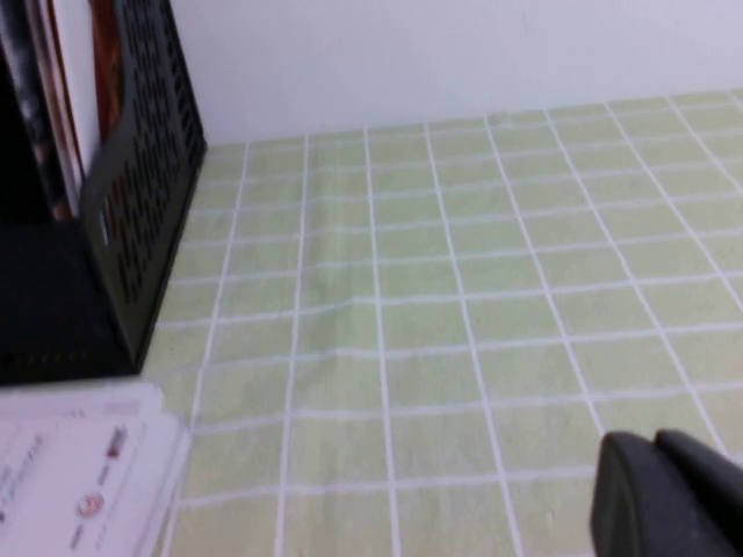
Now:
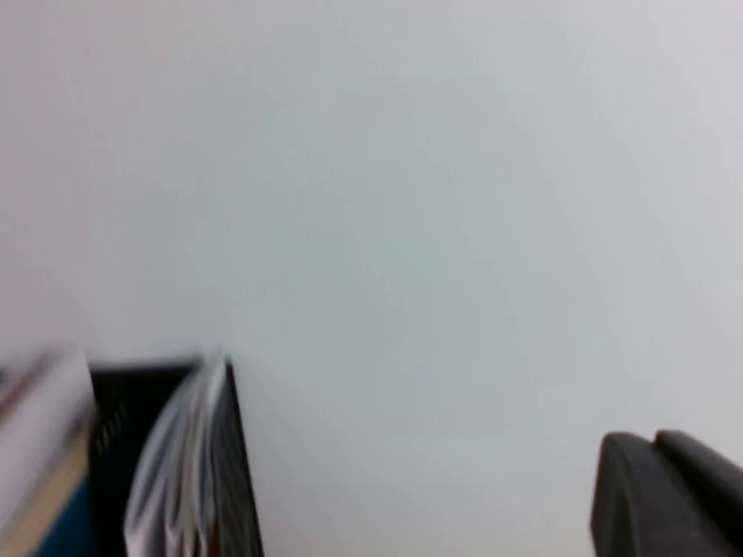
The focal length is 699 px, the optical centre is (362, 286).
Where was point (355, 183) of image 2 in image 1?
out of view
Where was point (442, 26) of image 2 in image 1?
out of view
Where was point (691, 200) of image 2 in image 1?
out of view
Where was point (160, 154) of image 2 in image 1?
out of view
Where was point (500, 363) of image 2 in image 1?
out of view
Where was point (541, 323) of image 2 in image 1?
out of view
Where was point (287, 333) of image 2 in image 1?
out of view
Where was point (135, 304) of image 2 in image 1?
out of view
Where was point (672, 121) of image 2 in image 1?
out of view
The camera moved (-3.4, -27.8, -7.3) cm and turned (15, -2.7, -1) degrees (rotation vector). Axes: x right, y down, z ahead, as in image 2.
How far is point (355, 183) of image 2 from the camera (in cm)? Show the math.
Match in image 1: out of view, so can't triangulate
Depth ≈ 44.3 cm
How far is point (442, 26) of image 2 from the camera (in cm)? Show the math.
Match in image 1: out of view, so can't triangulate
Depth ≈ 41.6 cm
